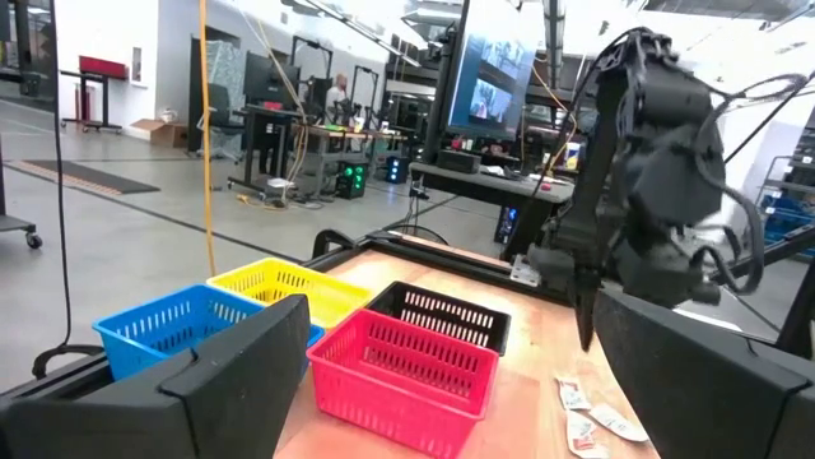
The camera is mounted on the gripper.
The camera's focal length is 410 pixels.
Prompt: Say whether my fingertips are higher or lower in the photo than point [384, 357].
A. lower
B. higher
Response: B. higher

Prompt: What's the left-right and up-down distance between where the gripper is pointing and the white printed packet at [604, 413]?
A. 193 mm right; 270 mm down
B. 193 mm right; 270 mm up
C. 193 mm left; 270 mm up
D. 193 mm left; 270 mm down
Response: A. 193 mm right; 270 mm down

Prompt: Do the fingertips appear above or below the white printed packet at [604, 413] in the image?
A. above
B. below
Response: A. above

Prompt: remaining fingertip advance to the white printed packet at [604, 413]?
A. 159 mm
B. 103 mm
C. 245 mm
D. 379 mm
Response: C. 245 mm

